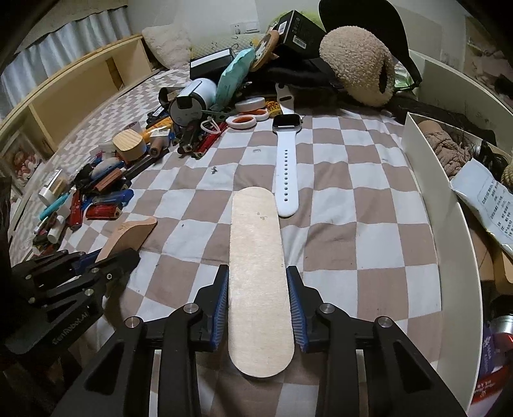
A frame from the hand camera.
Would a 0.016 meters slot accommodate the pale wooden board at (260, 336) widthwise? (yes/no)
No.

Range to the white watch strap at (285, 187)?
Approximately 0.173 meters.

